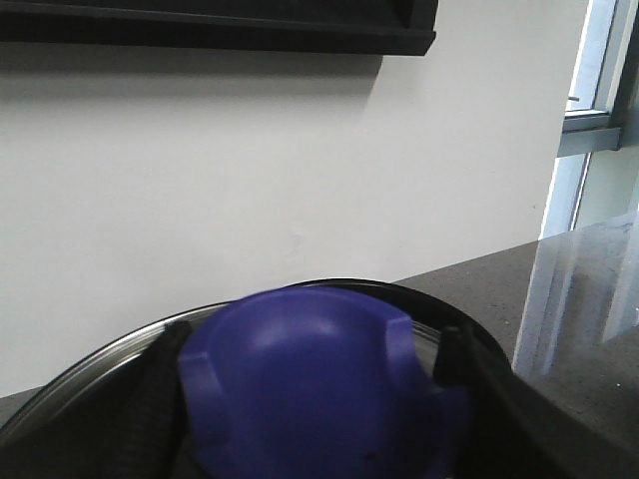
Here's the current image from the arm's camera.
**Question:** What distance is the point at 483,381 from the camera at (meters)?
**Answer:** Approx. 0.085 meters.

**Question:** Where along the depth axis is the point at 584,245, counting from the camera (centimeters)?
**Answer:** Approx. 81.0 centimeters.

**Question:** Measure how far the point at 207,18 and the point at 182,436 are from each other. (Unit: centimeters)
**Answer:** Approx. 33.3 centimeters.

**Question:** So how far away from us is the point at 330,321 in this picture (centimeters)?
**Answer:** Approx. 11.0 centimeters.

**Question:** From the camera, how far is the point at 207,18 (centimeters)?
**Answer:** Approx. 36.2 centimeters.

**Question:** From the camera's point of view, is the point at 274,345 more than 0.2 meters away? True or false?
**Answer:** False.

